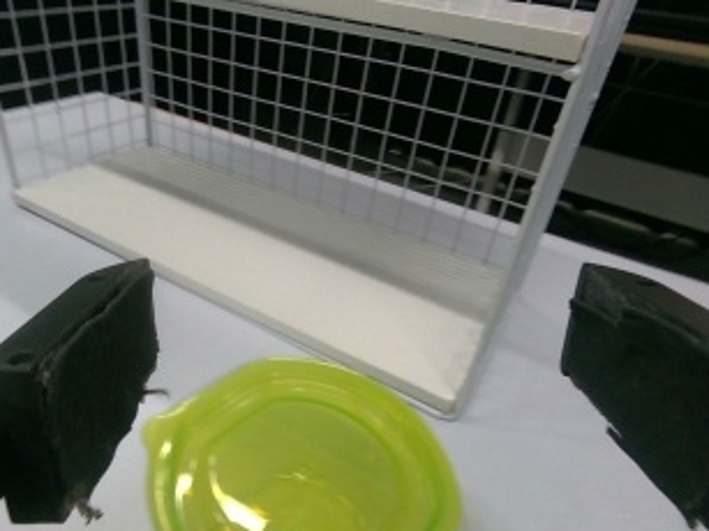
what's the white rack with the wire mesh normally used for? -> holding or displaying things
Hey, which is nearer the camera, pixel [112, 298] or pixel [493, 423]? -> Pixel [112, 298]
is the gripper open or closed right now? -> the gripper is open, with a wide gap between its jaws.
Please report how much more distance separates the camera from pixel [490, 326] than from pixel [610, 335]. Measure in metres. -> Roughly 0.188 m
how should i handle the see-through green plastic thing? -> grip it gently by the sides so the thin plastic doesn't bend or crack.
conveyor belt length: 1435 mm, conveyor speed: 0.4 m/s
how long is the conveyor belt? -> the conveyor belt is 1435 mm long.
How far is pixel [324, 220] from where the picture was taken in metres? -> Roughly 0.433 m
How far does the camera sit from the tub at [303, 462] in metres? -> Roughly 0.184 m
